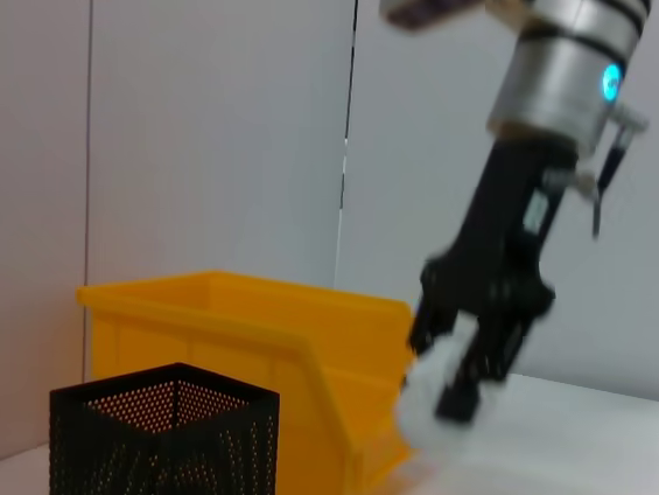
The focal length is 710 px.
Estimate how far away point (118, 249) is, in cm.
55.1
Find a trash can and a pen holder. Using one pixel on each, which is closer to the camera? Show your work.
Trash can: at (257, 363), depth ≈ 41.8 cm
Pen holder: at (163, 468), depth ≈ 27.3 cm
Comparison: 27.3 < 41.8
Closer: pen holder
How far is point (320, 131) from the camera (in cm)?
80.0
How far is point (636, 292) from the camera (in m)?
0.762
